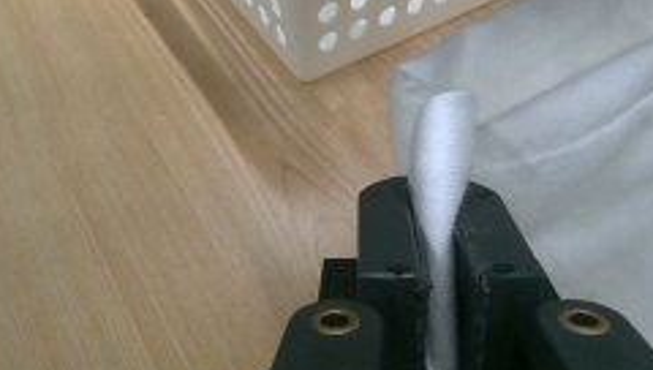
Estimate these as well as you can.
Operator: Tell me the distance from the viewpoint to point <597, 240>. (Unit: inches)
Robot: 8.5 inches
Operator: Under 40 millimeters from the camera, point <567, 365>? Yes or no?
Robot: no
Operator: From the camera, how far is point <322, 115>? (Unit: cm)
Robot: 25.4 centimeters
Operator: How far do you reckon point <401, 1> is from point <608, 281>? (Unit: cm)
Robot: 14.1 centimeters
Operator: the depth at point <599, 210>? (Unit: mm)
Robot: 221 millimeters
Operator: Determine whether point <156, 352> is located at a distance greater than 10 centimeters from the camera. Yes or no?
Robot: yes
